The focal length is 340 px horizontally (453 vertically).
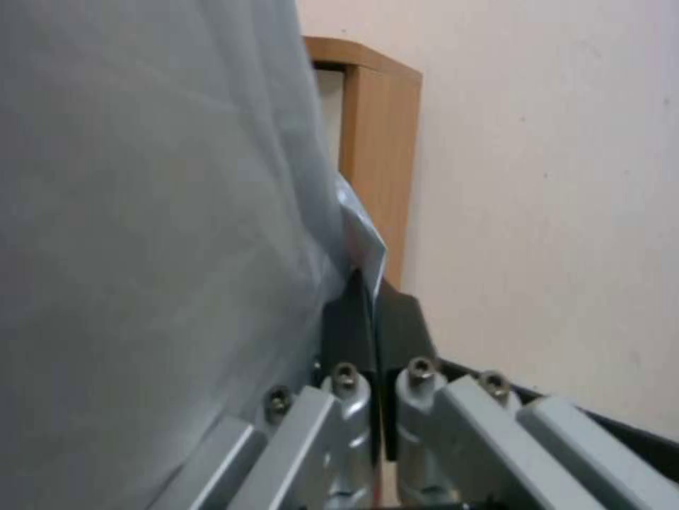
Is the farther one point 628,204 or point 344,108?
point 628,204

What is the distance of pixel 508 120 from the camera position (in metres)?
0.58

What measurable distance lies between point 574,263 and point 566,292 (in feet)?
0.14

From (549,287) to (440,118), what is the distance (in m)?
0.31

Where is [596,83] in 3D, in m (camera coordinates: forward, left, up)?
(0.530, -0.400, 0.201)

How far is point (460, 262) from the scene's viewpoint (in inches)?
26.64

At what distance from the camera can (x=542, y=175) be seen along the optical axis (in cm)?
58.9

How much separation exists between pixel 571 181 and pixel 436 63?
0.899 ft

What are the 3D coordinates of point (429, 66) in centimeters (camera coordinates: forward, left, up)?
(60.2, -15.8, 24.9)

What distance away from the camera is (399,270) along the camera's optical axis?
67.2cm

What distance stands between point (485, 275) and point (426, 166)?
19.6 cm

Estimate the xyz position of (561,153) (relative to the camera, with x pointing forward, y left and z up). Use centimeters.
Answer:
(57.0, -37.1, 12.9)

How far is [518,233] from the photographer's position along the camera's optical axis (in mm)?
627

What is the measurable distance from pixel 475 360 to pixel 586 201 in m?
0.30

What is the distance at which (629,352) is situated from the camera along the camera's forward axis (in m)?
0.62

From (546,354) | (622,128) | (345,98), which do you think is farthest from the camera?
(546,354)

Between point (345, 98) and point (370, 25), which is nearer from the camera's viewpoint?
point (345, 98)

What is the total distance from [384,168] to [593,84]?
0.37 metres

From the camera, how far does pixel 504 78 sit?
1.868 feet

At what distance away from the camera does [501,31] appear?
0.55 m

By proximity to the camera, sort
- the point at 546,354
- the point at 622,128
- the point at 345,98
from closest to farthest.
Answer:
the point at 345,98 < the point at 622,128 < the point at 546,354

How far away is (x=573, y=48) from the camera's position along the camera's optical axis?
0.53 m
